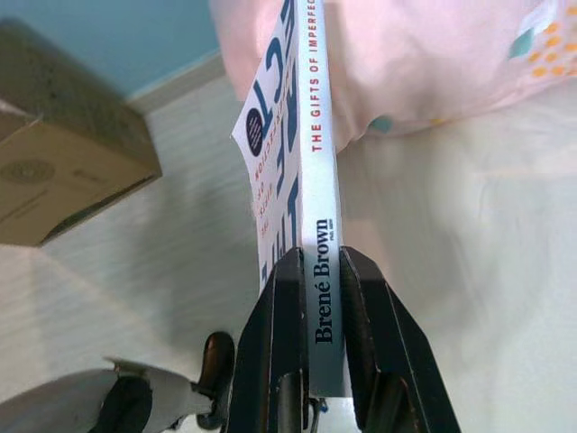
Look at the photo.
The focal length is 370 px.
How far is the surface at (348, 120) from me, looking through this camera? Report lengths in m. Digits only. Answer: 0.296
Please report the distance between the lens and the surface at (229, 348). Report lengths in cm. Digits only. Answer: 79.5
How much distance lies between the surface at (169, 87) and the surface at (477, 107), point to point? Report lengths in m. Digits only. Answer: 0.806
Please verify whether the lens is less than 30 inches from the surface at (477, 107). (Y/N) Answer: Y.
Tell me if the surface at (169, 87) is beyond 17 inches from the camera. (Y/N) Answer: Y.
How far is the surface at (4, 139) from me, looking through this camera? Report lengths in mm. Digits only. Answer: 606
